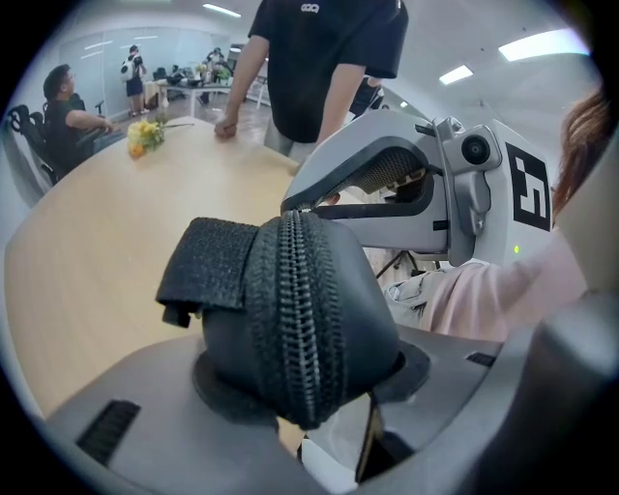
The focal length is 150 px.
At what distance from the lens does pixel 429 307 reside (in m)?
0.138

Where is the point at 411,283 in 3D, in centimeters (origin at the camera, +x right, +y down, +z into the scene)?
(15.7, 6.1, 19.7)

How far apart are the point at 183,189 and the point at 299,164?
39.5 cm

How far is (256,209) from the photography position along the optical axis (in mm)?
318

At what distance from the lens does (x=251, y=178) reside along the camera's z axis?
37.1 cm

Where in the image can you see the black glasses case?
[353,290]

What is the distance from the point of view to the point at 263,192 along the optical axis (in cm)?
35.7

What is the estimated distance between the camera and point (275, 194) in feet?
1.215

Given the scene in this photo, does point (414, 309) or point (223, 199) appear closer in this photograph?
point (414, 309)

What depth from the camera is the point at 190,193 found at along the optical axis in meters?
0.266

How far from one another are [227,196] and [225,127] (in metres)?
0.357

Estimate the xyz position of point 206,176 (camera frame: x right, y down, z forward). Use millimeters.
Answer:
(-267, -176, 311)

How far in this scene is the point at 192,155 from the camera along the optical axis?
33.1 cm

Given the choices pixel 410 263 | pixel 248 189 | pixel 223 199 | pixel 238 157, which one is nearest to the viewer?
pixel 223 199

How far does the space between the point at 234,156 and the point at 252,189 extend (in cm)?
17.8

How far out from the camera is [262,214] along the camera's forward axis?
0.319 meters

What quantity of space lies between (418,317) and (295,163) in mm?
564

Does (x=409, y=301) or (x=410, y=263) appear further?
(x=410, y=263)
